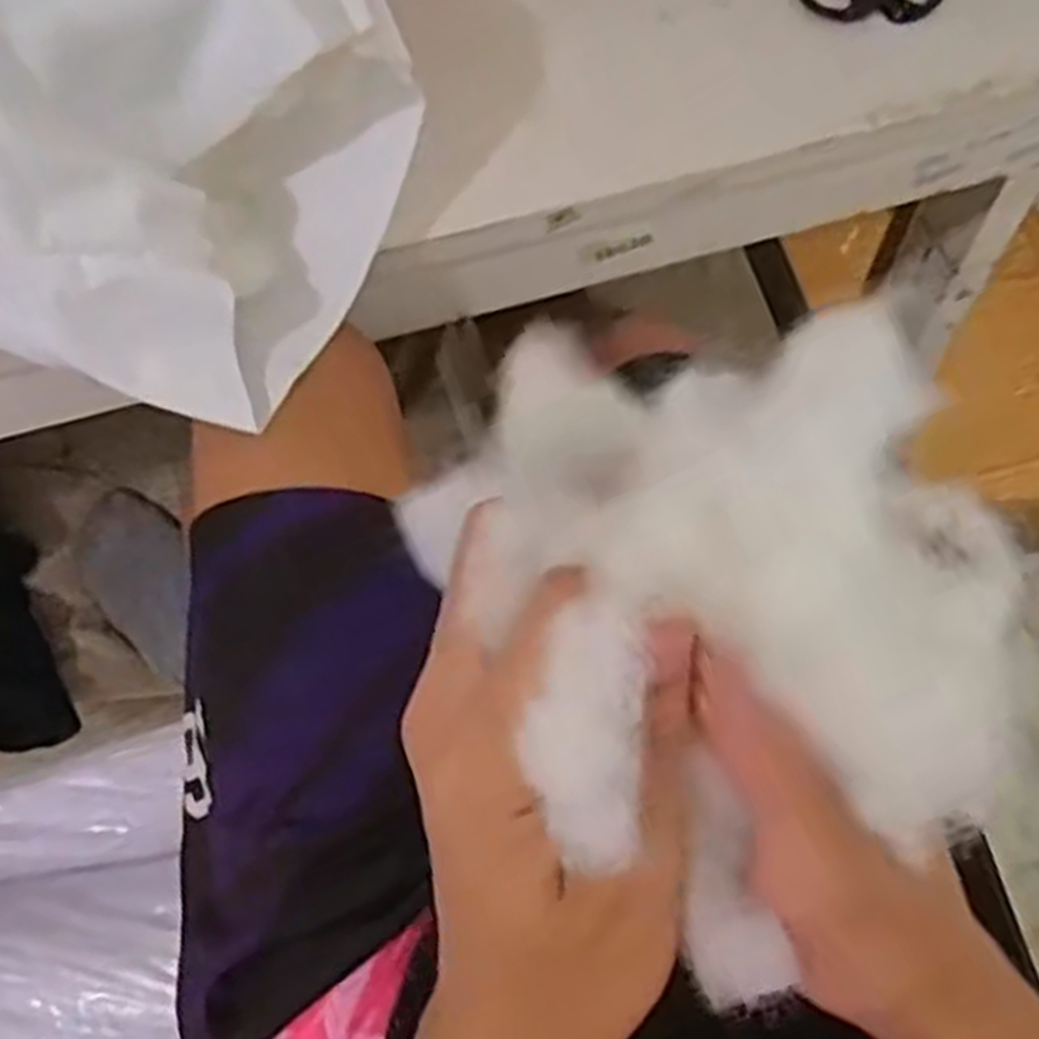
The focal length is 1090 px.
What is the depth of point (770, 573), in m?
0.180
